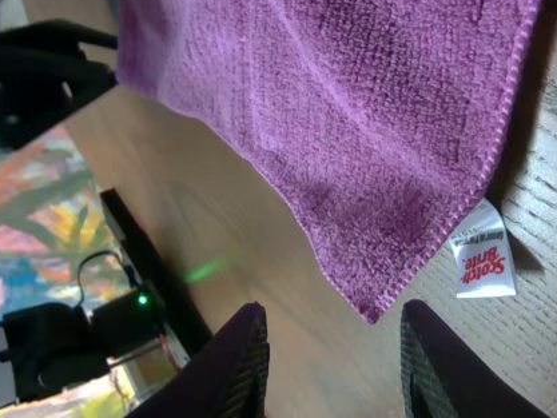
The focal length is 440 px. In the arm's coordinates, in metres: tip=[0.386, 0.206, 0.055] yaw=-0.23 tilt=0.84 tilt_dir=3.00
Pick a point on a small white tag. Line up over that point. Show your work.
Small white tag: at (480, 237)
Spot straight below the gripper: (485, 223)
Error right in the picture ~ -0.002 m
Error up in the picture ~ -0.007 m
Picture right, in the arm's axes = (cos(yaw), sin(yaw)) = (cos(-0.23), sin(-0.23)) = (0.974, -0.228)
Picture up, in the arm's axes = (-sin(yaw), cos(yaw)) = (0.228, 0.974)
Move = error right * picture right + error up * picture up = -0.002 * (0.974, -0.228) + (-0.007) * (0.228, 0.974) = (-0.004, -0.006) m
New position = tip + move = (0.386, 0.206) + (-0.004, -0.006) = (0.382, 0.200) m
Distance to move = sqrt((-0.004)**2 + (-0.006)**2) = 0.007 m
Lined up before moving (within 0.02 m)? 0.007 < 0.02, so yes
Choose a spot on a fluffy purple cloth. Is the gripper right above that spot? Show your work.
Fluffy purple cloth: at (334, 44)
Spot straight below the gripper: (485, 223)
Error right in the picture ~ -0.059 m
Error up in the picture ~ 0.046 m
Picture right, in the arm's axes = (cos(yaw), sin(yaw)) = (cos(-0.23), sin(-0.23)) = (0.974, -0.228)
Picture up, in the arm's axes = (-sin(yaw), cos(yaw)) = (0.228, 0.974)
Move = error right * picture right + error up * picture up = -0.059 * (0.974, -0.228) + 0.046 * (0.228, 0.974) = (-0.047, 0.058) m
New position = tip + move = (0.386, 0.206) + (-0.047, 0.058) = (0.339, 0.264) m
Distance to move = sqrt((-0.047)**2 + 0.058**2) = 0.075 m
Lined up (within 0.02 m)? 0.075 >= 0.02, so no
